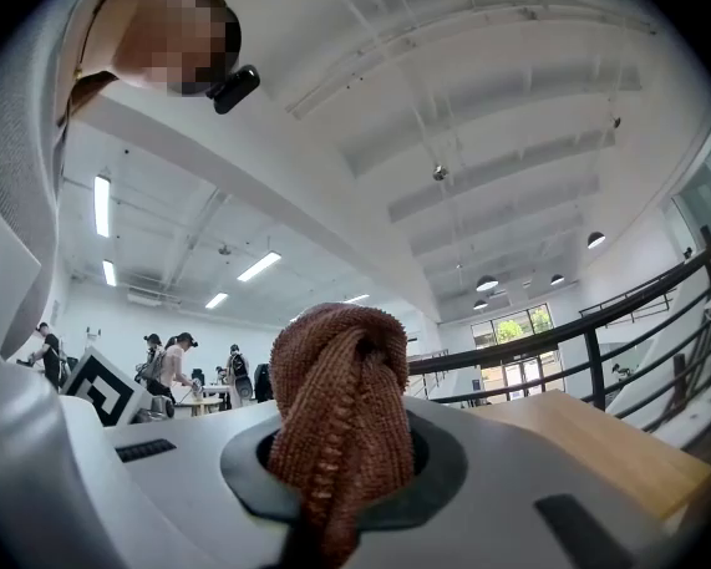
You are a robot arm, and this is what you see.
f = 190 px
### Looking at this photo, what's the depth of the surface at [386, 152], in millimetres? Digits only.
2508

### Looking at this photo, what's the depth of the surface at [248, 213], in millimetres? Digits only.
3123

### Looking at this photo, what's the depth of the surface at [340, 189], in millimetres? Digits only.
2257

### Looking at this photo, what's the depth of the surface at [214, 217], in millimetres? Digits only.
2905

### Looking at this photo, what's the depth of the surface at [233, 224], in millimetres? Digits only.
3256

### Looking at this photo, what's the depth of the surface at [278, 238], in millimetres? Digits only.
3917

